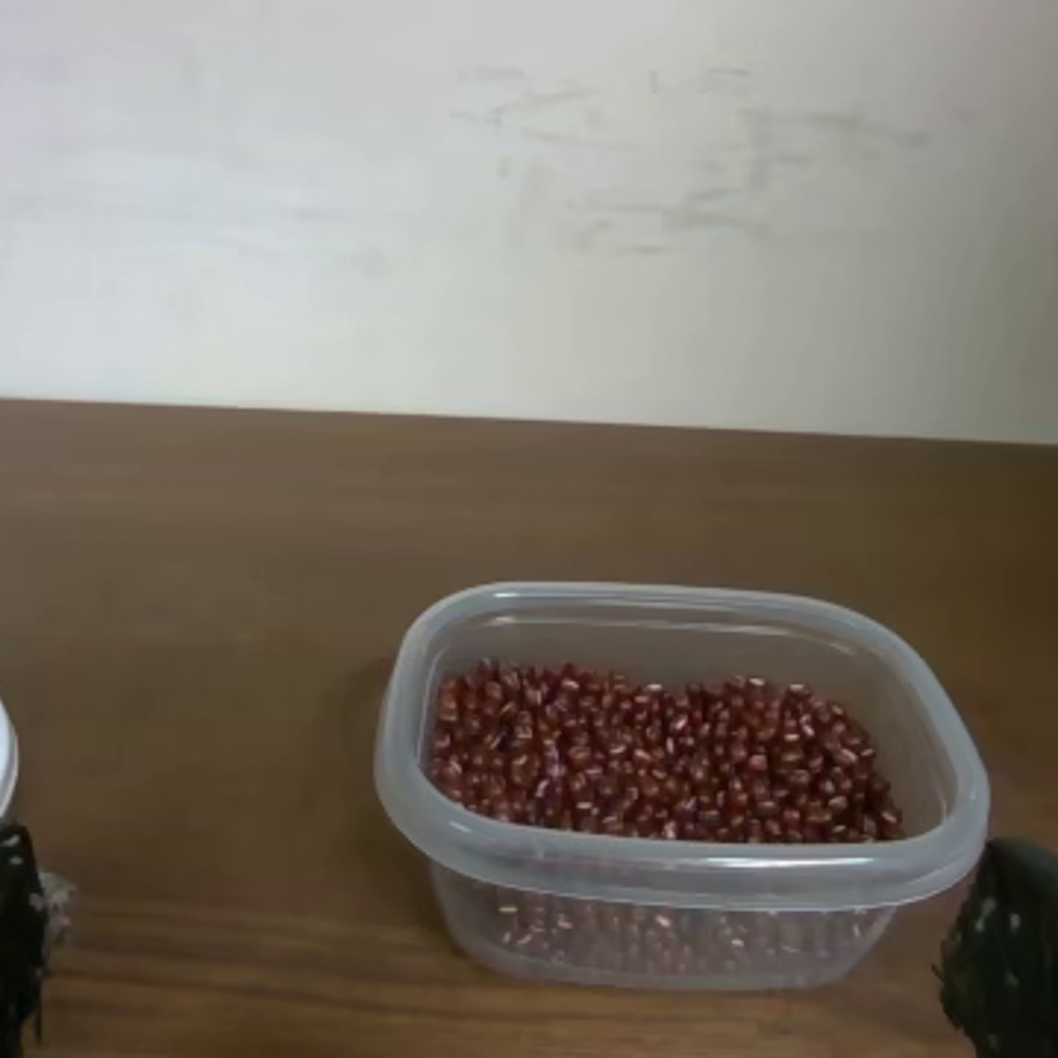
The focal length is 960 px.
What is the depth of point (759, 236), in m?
0.567
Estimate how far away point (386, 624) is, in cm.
42.1
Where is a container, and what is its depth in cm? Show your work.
Position in the image: (589, 909)
Edges: (376, 776), (987, 799)
Size in pixels = √((987 − 376)² + (799 − 776)²) = 611 px
Actual size ≈ 15.6 cm
Distance from the camera = focal length × actual size ÷ size in pixels = 960 × 15.6 ÷ 611 = 24.5 cm
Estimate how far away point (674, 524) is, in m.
0.512
